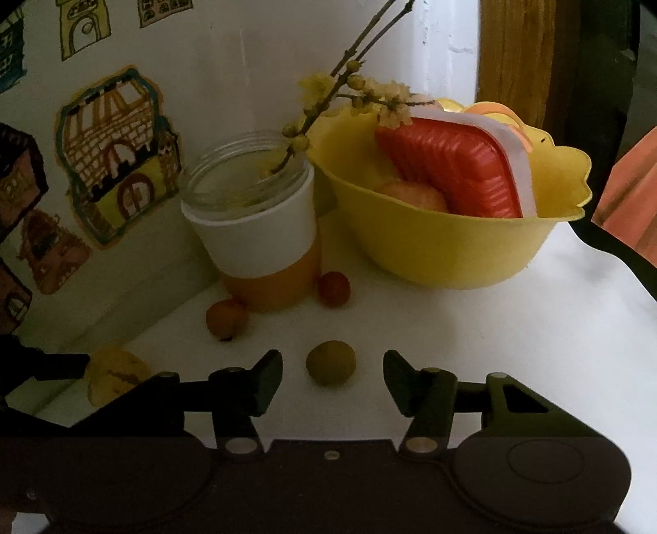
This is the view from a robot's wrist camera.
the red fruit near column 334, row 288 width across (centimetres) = 2.4
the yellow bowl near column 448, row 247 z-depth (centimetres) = 15.8
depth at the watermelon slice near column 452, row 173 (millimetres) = 163
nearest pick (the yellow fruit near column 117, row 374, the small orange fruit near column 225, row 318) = yellow fruit
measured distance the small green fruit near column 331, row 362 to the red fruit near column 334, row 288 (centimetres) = 5.8
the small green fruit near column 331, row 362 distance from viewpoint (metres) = 0.175
